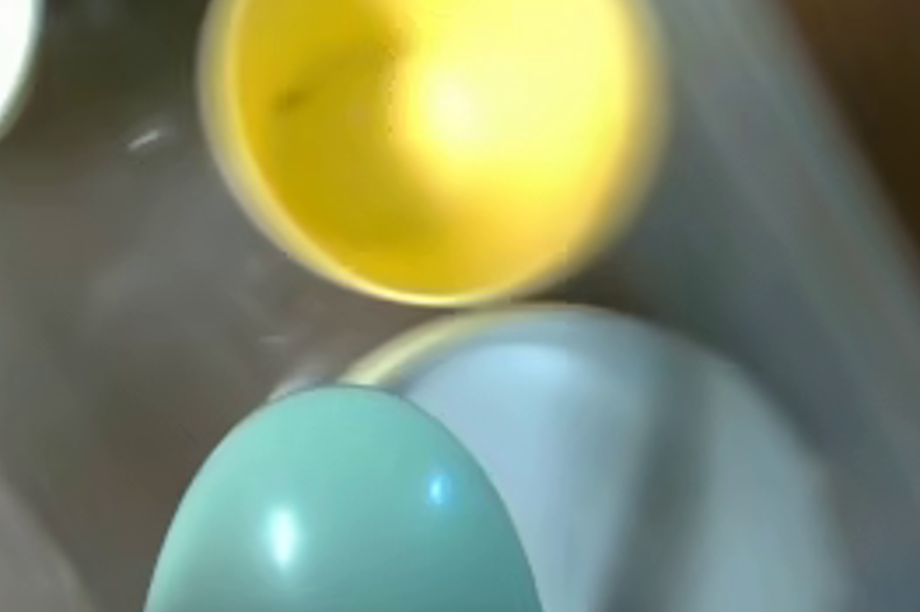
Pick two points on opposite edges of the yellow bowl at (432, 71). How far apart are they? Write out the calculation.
True size ≈ 7.9 cm
Edges: (204, 85), (659, 85)
Apparent size = 659 - 204 = 455 px
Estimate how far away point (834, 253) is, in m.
0.30
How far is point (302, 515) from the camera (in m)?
0.08
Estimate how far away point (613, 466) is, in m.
0.24
